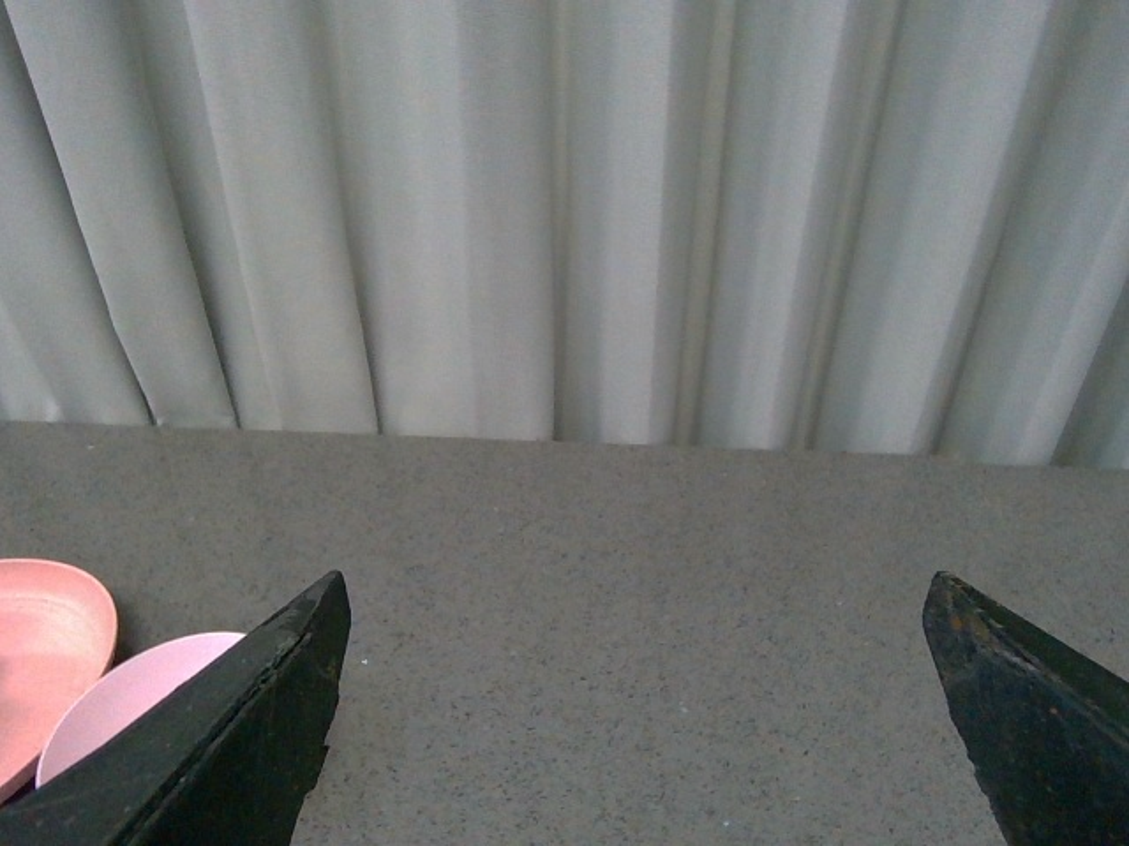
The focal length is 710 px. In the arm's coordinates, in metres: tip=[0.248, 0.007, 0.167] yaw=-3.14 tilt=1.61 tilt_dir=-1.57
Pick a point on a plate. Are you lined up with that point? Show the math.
Plate: at (138, 682)
Spot straight below the gripper: below the image
Offset right in the image ≈ -0.251 m
Offset up in the image ≈ 0.198 m
Image right, in the arm's axes = (cos(yaw), sin(yaw)) = (cos(-3.14), sin(-3.14)) = (-1.000, -0.002)
Image up, in the arm's axes = (-sin(yaw), cos(yaw)) = (0.002, -1.000)
Move = offset right · image right + offset up · image up = -0.251 · (-1.000, -0.002) + 0.198 · (0.002, -1.000) = (0.251, -0.197) m
New position = tip + move = (0.248, 0.007) + (0.251, -0.197) = (0.499, -0.190) m
Distance to move = √(0.251² + (-0.197)²) = 0.319 m
Lined up (within 0.02 m)? 0.319 ≥ 0.02, so no
